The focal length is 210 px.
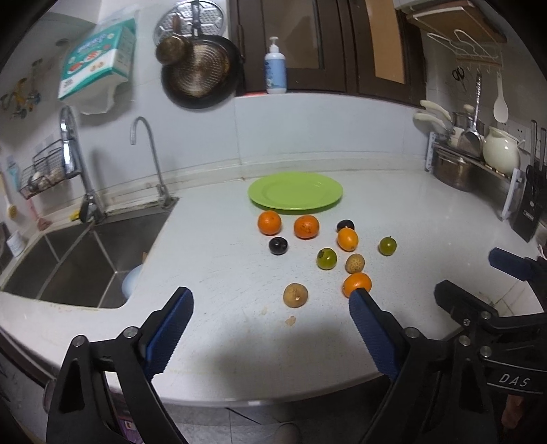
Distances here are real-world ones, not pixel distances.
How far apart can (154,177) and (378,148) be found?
0.730 m

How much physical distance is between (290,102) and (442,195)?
1.707ft

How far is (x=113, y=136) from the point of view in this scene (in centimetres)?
45.6

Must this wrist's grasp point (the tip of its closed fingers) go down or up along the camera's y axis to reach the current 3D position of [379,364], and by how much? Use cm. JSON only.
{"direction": "down", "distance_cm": 1.9}

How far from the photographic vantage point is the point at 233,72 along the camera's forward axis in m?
0.413

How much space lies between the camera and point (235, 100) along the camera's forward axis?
1.573 ft

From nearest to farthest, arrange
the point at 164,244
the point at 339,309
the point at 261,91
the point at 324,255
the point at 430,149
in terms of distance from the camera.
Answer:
the point at 339,309 → the point at 324,255 → the point at 164,244 → the point at 261,91 → the point at 430,149

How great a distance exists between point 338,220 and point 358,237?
0.062 metres

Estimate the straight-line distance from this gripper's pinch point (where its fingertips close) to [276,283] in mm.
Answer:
133

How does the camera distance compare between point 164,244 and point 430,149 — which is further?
point 430,149

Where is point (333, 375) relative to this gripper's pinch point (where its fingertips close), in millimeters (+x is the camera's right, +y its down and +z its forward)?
(58, 98, 23)

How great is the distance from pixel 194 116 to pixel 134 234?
14.68 inches

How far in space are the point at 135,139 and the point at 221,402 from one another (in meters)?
0.653

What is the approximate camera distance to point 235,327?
209mm

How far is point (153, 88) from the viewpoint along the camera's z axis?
1.354 ft

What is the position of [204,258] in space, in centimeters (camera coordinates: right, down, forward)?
(-10.3, 4.1, 31.1)

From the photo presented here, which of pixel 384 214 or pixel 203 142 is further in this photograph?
pixel 203 142

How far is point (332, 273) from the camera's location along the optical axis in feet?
0.875

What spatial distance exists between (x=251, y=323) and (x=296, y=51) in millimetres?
720

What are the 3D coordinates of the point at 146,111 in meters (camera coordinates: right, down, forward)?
(-0.352, -0.340, 0.447)

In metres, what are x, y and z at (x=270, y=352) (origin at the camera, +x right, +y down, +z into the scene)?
(0.000, 0.119, 0.181)

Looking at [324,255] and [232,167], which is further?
[232,167]

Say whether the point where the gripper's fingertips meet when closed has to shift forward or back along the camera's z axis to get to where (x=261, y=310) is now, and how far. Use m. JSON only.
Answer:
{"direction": "forward", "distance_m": 0.095}

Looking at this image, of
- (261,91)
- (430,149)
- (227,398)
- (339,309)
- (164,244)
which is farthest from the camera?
(430,149)

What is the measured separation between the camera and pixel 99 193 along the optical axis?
21.15 inches

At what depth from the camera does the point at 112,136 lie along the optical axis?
45.6 cm

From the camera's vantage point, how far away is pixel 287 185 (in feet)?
1.688
